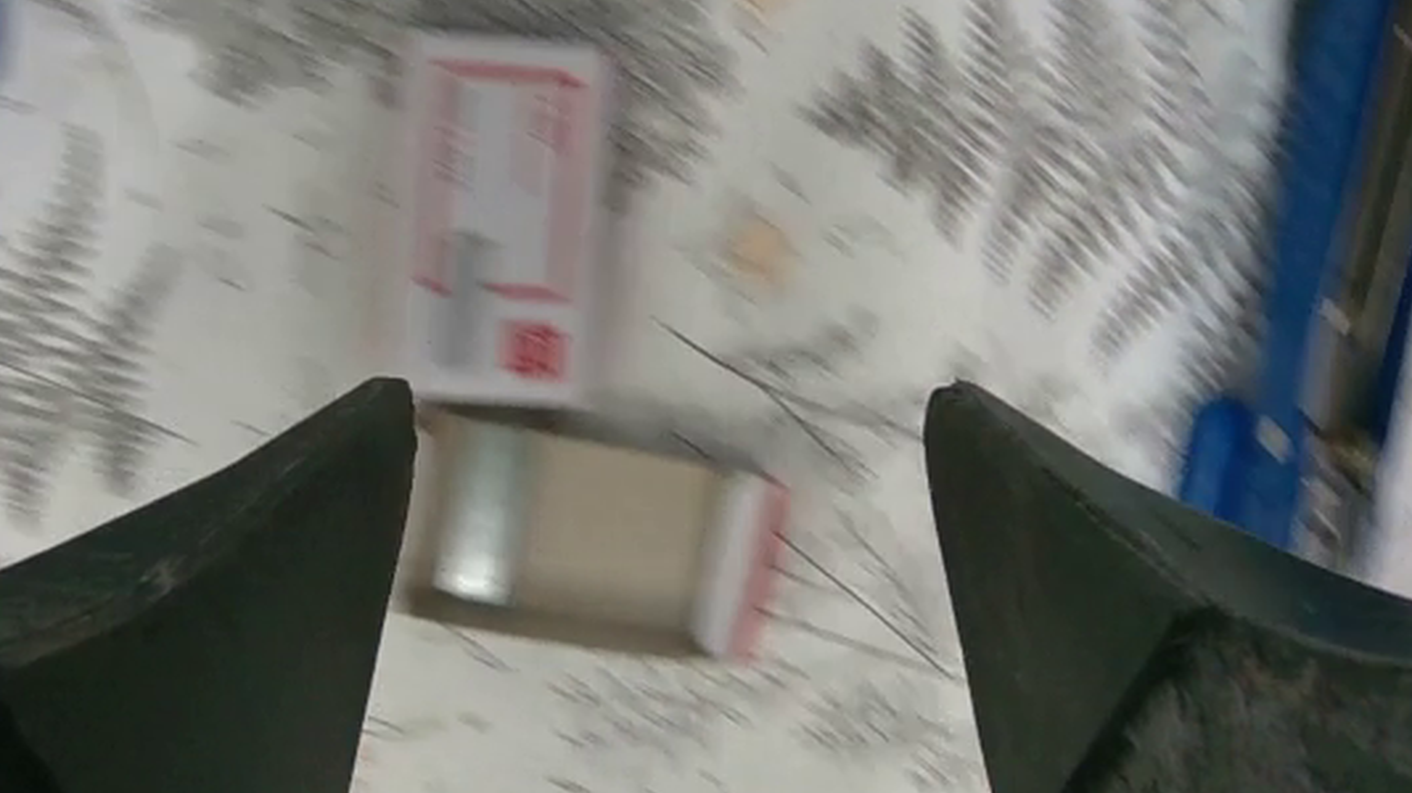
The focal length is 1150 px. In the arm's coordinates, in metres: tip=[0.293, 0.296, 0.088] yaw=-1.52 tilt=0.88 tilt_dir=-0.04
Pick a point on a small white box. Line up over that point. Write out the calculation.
Small white box: at (495, 297)
Where the gripper would land: (627, 358)
Error right in the image ≈ -0.025 m
Error up in the image ≈ 0.012 m
Image right, in the arm's axes = (cos(yaw), sin(yaw)) = (cos(-1.52), sin(-1.52)) = (0.051, -0.999)
Image up, in the arm's axes = (-sin(yaw), cos(yaw)) = (0.999, 0.051)
Move = error right * image right + error up * image up = -0.025 * (0.051, -0.999) + 0.012 * (0.999, 0.051) = (0.011, 0.026) m
New position = tip + move = (0.293, 0.296) + (0.011, 0.026) = (0.304, 0.322) m
Distance to move = sqrt(0.011^2 + 0.026^2) = 0.028 m
Lined up to begin with (within 0.02 m)? 0.028 >= 0.02, so no
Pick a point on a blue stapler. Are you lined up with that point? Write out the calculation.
Blue stapler: at (1283, 442)
Where the gripper would land: (627, 358)
Error right in the image ≈ 0.128 m
Error up in the image ≈ -0.017 m
Image right, in the arm's axes = (cos(yaw), sin(yaw)) = (cos(-1.52), sin(-1.52)) = (0.051, -0.999)
Image up, in the arm's axes = (-sin(yaw), cos(yaw)) = (0.999, 0.051)
Move = error right * image right + error up * image up = 0.128 * (0.051, -0.999) + (-0.017) * (0.999, 0.051) = (-0.010, -0.129) m
New position = tip + move = (0.293, 0.296) + (-0.010, -0.129) = (0.283, 0.167) m
Distance to move = sqrt((-0.010)^2 + (-0.129)^2) = 0.129 m
Lined up (within 0.02 m)? 0.129 >= 0.02, so no
